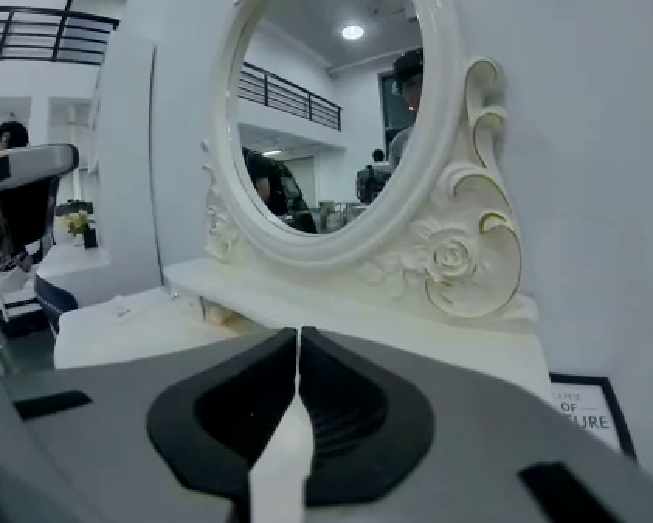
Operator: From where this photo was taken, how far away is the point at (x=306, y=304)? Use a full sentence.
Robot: The point at (x=306, y=304) is at a depth of 15.4 inches.
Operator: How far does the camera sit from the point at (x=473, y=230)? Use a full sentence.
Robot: The point at (x=473, y=230) is at a depth of 10.2 inches.
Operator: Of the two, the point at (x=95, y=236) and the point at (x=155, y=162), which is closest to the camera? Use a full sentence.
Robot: The nearer to the camera, of the point at (x=95, y=236) and the point at (x=155, y=162), is the point at (x=155, y=162).
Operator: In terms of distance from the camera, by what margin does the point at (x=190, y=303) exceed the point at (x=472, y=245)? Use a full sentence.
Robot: Taking the point at (x=472, y=245) as the reference, the point at (x=190, y=303) is farther away by 8.8 inches.
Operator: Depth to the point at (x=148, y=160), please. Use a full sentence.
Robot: Measured from the camera, the point at (x=148, y=160) is 34.6 inches away.
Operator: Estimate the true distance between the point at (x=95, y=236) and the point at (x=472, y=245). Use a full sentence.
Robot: The real-world distance between the point at (x=95, y=236) and the point at (x=472, y=245) is approximately 71.2 inches.
